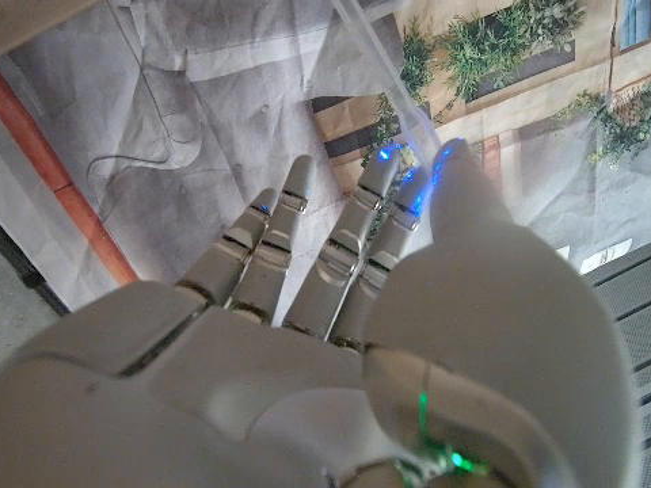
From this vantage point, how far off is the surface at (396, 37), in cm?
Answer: About 49.3 centimeters
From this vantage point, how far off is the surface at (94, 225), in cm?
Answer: About 53.1 centimeters
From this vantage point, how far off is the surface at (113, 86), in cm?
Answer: About 47.0 centimeters
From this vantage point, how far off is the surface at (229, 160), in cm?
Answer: About 52.8 centimeters
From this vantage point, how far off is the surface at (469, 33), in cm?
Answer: About 51.3 centimeters
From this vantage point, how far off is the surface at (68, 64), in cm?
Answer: About 45.0 centimeters
